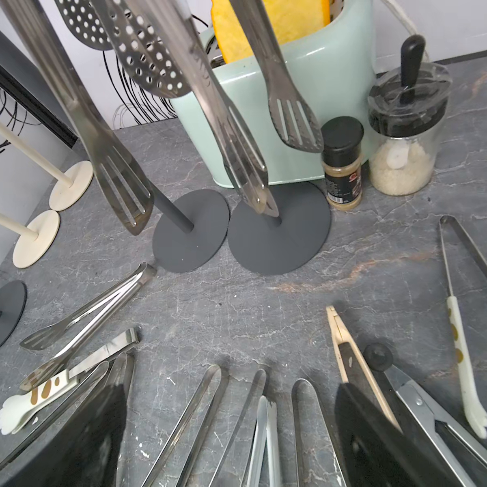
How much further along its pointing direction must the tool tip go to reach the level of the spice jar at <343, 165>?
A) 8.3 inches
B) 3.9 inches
A) 8.3 inches
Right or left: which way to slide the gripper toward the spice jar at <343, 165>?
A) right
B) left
A) right
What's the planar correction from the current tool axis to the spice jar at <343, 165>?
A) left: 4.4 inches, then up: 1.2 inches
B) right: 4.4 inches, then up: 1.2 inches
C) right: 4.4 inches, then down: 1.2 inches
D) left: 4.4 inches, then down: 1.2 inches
B) right: 4.4 inches, then up: 1.2 inches
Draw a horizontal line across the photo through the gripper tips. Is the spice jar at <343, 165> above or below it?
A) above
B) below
A) above
